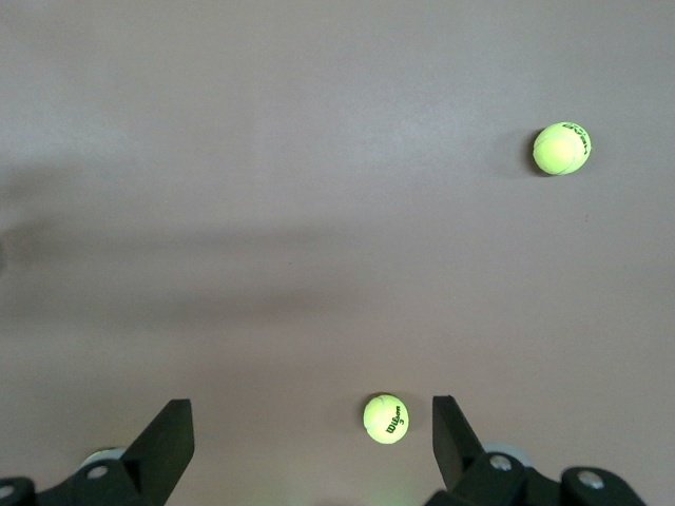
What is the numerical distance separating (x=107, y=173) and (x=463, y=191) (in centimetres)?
51.3

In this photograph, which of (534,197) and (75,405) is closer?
(534,197)

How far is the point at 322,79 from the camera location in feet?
1.815

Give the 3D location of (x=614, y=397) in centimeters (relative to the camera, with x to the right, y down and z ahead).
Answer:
(43.4, 22.7, 63.9)

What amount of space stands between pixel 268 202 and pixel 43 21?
38.2 centimetres

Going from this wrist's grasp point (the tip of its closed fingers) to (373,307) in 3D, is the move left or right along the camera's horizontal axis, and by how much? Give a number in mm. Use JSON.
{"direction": "right", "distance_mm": 62}

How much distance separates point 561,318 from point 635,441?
0.825 feet

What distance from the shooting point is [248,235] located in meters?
0.600

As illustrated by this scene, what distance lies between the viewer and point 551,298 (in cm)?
60.8

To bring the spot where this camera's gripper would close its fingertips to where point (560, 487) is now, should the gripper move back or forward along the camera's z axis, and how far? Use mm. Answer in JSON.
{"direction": "back", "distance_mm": 64}

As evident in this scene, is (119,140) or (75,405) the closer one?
(119,140)

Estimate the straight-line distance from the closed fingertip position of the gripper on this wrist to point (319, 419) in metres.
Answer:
0.536

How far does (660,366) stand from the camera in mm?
626

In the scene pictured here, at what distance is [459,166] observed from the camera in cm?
57.2

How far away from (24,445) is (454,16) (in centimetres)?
94.0

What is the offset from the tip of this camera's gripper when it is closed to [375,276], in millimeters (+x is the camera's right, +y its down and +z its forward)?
(64, -27, 444)

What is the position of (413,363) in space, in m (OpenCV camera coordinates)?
(0.115, 0.169, 0.634)

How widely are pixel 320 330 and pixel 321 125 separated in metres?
0.301

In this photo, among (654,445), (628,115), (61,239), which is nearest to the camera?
(628,115)

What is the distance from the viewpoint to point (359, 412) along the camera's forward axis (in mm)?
654

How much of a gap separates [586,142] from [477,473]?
1.729 feet

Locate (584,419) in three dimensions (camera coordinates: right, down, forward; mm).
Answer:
(392, 264, 648)

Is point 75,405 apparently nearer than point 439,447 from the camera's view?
No

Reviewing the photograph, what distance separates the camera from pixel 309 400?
65.1cm

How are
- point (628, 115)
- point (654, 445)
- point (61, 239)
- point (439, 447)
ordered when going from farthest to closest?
point (654, 445) > point (61, 239) > point (628, 115) > point (439, 447)

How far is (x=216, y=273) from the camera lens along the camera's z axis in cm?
61.3

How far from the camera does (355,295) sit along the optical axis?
2.017 ft
